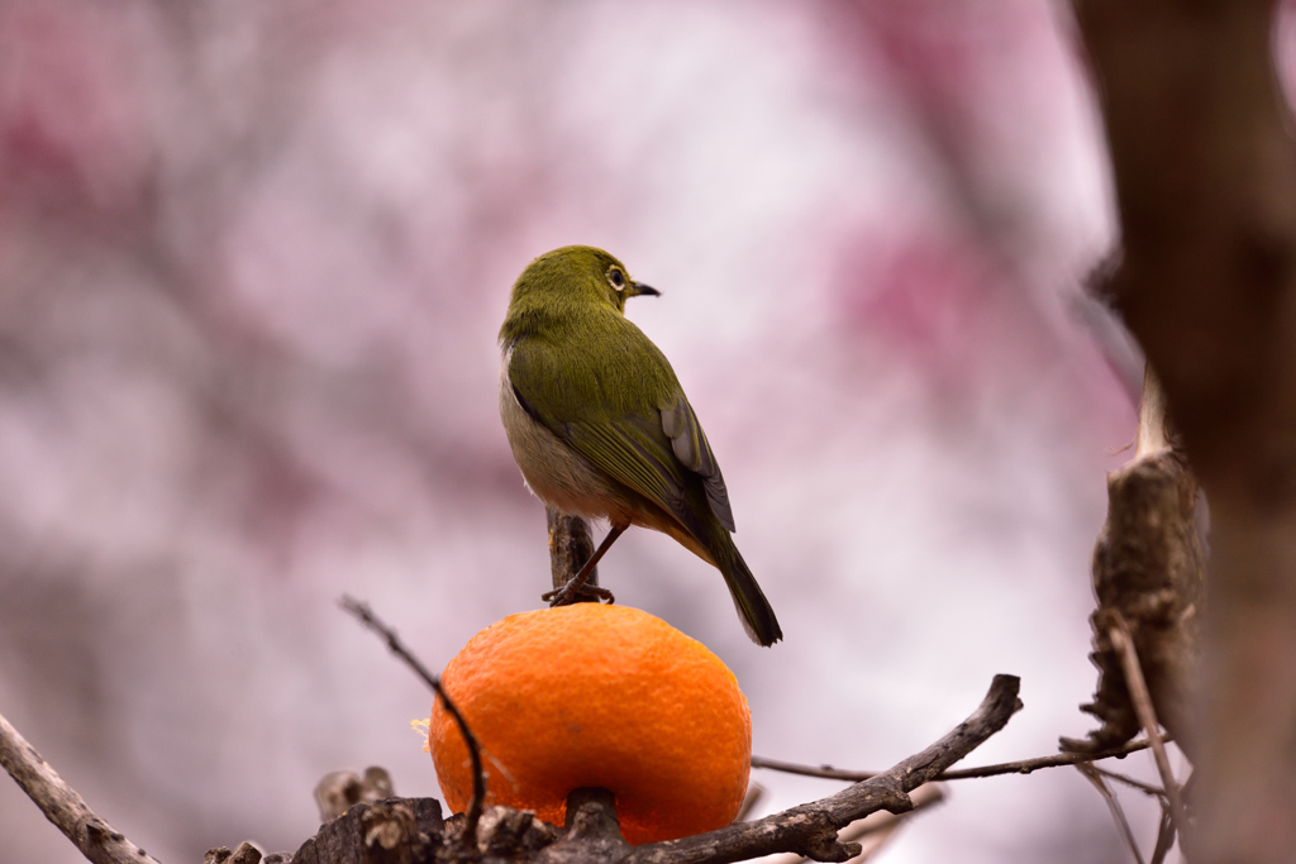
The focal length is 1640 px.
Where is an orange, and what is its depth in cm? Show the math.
Location: (596, 719)
Endpoints: (446, 691), (749, 750)
Size in the image = √((749 - 446)² + (750 - 691)²) = 309 px
Physical size ≈ 7.8 cm
Distance from the camera = focal length × physical size / size in the image = 1640 × 7.8 / 309 = 41.4 cm
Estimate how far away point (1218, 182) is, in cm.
26.4
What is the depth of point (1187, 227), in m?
0.264
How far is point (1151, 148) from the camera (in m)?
0.265
